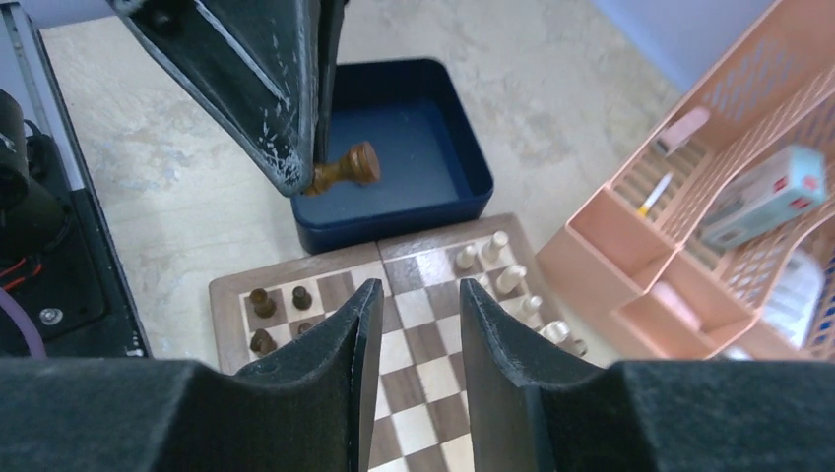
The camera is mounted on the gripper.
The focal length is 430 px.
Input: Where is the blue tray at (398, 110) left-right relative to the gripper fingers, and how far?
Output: Left 29 mm
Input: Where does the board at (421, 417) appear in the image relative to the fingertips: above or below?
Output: Below
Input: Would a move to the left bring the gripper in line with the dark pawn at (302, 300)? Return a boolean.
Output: True
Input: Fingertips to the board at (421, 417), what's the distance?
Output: 214 mm
